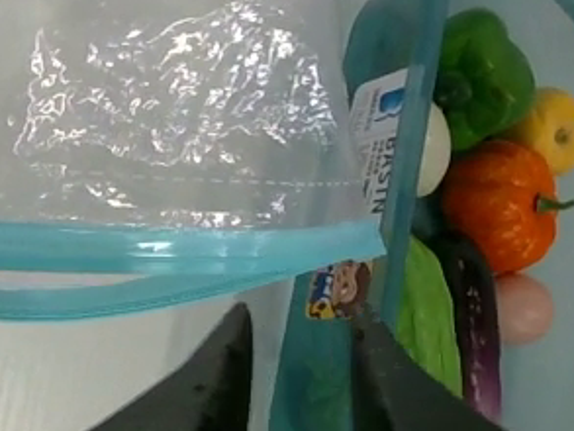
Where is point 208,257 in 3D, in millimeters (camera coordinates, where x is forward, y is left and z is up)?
(225, 23, -12)

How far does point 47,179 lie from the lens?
28.2cm

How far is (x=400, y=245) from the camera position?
12.76 inches

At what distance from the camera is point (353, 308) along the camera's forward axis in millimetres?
334

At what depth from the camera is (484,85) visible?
419mm

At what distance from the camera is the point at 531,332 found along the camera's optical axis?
0.476m

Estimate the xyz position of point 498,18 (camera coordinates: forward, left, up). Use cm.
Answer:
(43.5, -12.1, 11.3)

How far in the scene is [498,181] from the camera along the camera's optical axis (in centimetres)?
45.2

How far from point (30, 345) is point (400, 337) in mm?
182

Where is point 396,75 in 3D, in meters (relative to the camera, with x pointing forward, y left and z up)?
(0.366, -0.053, 0.067)

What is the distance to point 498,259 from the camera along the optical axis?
46.2 centimetres

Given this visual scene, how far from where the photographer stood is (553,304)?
1.601ft

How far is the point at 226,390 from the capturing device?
0.105 m

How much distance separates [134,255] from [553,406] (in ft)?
1.226
